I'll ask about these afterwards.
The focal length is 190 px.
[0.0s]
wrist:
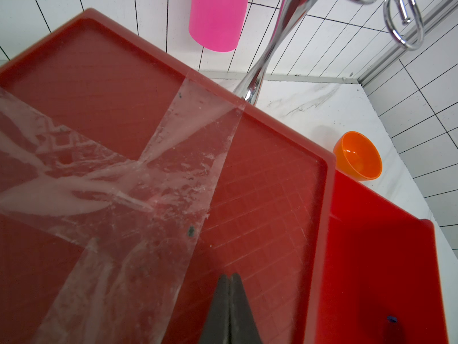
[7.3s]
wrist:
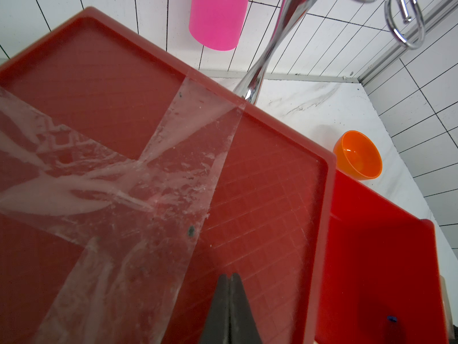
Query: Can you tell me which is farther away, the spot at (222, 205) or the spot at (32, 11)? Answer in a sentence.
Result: The spot at (32, 11), it's more distant.
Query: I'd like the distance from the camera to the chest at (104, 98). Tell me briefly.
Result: Somewhere near 10.9 centimeters.
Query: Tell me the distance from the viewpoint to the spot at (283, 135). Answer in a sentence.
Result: The spot at (283, 135) sits about 13.7 centimeters away.
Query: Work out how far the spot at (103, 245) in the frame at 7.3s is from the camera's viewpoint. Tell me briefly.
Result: Somewhere near 8.0 centimeters.
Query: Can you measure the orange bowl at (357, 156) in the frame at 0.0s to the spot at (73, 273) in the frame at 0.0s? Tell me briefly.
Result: Around 56.8 centimeters, point to point.
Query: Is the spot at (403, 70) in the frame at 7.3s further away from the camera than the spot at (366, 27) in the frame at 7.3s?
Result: yes
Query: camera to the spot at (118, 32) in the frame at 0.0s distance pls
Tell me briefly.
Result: 12.6 centimeters or so.
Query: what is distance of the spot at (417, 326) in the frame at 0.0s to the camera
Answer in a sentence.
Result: The depth is 15.2 centimeters.
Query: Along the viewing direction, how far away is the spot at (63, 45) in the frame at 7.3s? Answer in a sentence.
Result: Its depth is about 11.5 centimeters.
